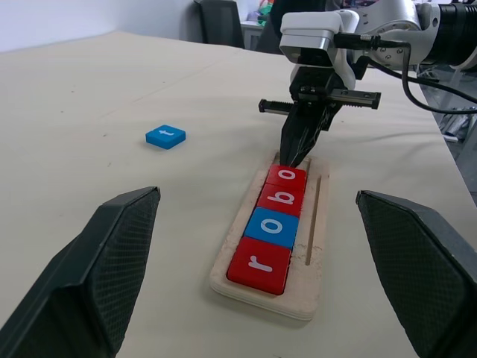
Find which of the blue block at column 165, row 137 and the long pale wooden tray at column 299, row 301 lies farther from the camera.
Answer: the blue block
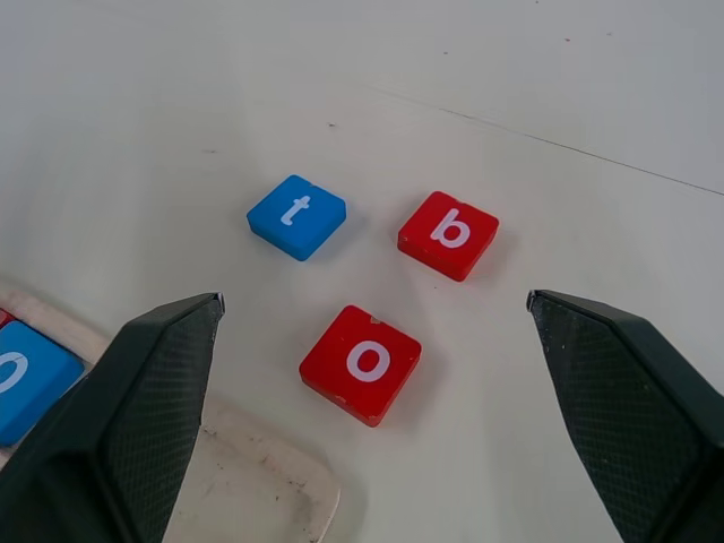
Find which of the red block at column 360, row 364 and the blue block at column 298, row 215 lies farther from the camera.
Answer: the blue block
